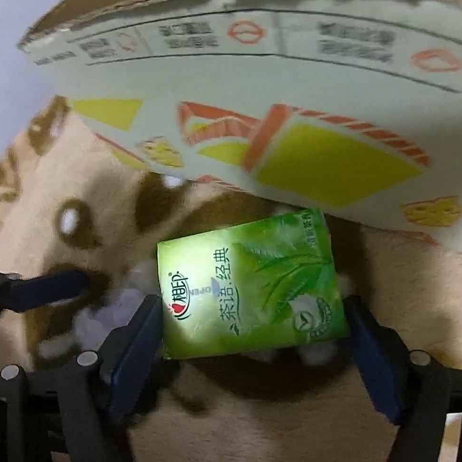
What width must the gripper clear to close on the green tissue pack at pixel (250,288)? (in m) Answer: The green tissue pack at pixel (250,288): about 0.05 m.
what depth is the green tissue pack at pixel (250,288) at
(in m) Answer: It's about 0.10 m away.
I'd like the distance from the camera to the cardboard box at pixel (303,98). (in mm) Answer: 71 mm, roughly.
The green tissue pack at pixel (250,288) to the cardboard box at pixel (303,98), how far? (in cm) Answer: 7 cm or so.
